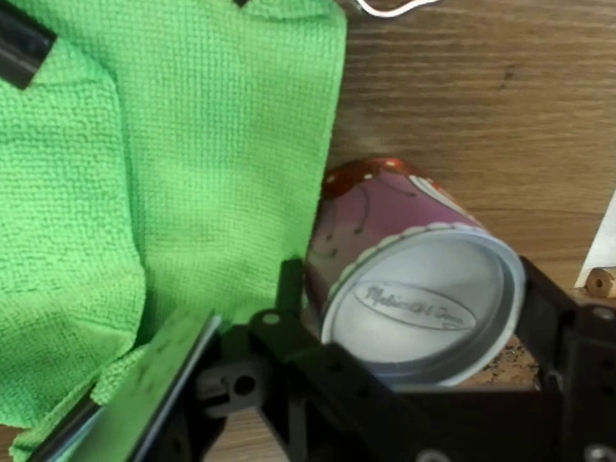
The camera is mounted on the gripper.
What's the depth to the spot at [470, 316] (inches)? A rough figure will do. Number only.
6

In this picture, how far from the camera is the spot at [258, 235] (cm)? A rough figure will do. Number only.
18

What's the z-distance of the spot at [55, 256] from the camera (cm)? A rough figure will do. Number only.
16

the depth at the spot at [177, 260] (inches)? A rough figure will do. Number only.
7

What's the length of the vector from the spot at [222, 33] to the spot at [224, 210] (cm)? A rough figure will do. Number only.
6

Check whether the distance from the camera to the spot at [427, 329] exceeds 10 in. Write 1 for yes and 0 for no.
0

